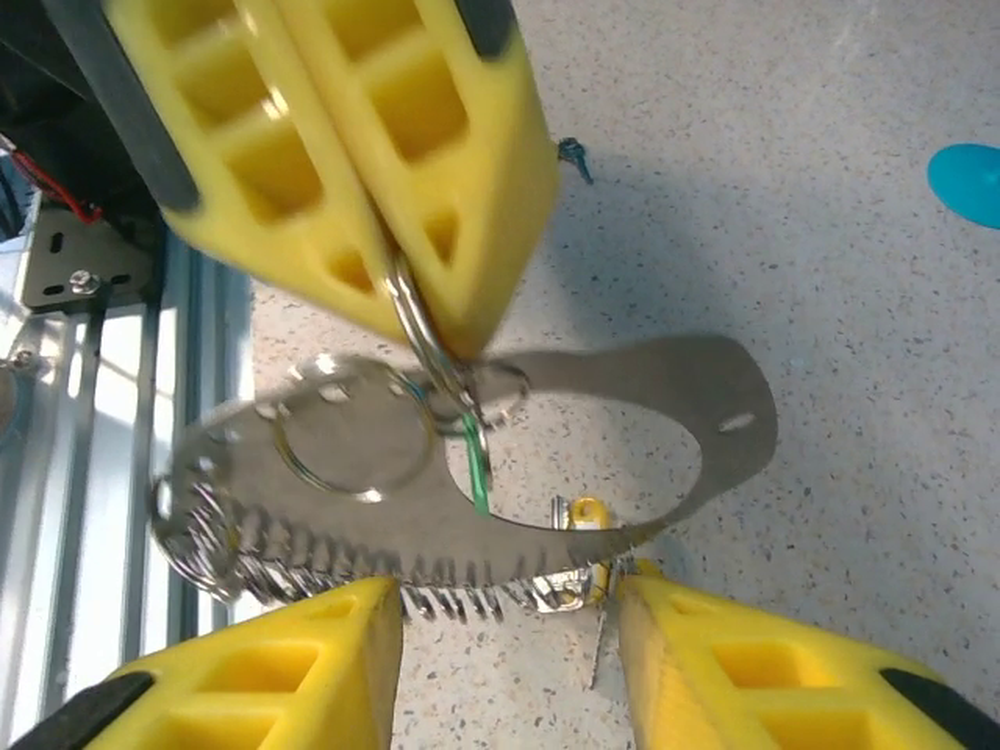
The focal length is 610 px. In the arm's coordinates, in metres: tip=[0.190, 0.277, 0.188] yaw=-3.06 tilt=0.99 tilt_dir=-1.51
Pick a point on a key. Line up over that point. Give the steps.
Key: at (571, 149)
Spot straight below the gripper: (495, 689)
Gap right in the picture ≈ 0.049 m
Gap up in the picture ≈ 0.314 m
Picture right, in the arm's axes = (cos(yaw), sin(yaw)) = (cos(-3.06), sin(-3.06)) = (-0.997, -0.082)
Picture up, in the arm's axes = (-sin(yaw), cos(yaw)) = (0.082, -0.997)
Move = gap right × picture right + gap up × picture up = 0.049 × (-0.997, -0.082) + 0.314 × (0.082, -0.997) = (-0.023, -0.317) m
Target = tip + move = (0.190, 0.277) + (-0.023, -0.317) = (0.167, -0.040) m
Distance to move = √((-0.023)² + (-0.317)²) = 0.318 m
Already lined up (within 0.02 m)? 0.318 ≥ 0.02, so no
